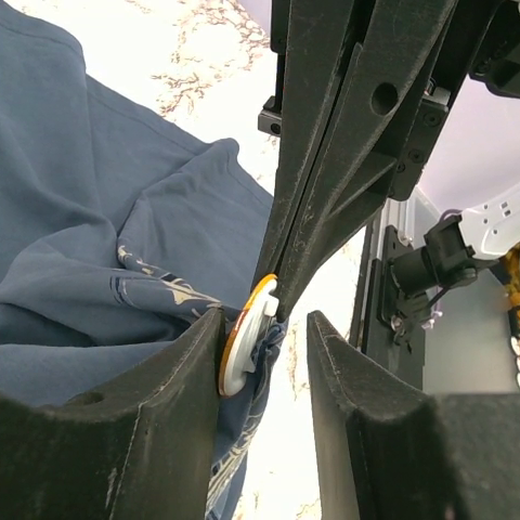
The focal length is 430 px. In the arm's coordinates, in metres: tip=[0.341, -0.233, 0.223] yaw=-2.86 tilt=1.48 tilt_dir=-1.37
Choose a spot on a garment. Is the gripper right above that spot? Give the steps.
Garment: at (93, 228)
Going straight down, the gripper lands at: (265, 318)
Gap right in the image ≈ -0.025 m
Gap up in the image ≈ 0.141 m
Image right, in the arm's axes = (cos(yaw), sin(yaw)) = (cos(-2.86), sin(-2.86)) = (-0.961, -0.278)
Image up, in the arm's axes = (-sin(yaw), cos(yaw)) = (0.278, -0.961)
Move = gap right × image right + gap up × image up = -0.025 × (-0.961, -0.278) + 0.141 × (0.278, -0.961) = (0.063, -0.129) m
Target = tip + move = (0.341, -0.233) + (0.063, -0.129) = (0.404, -0.362) m
Distance to move = √(0.063² + (-0.129)²) = 0.144 m
Lined up (within 0.02 m)? 0.144 ≥ 0.02, so no
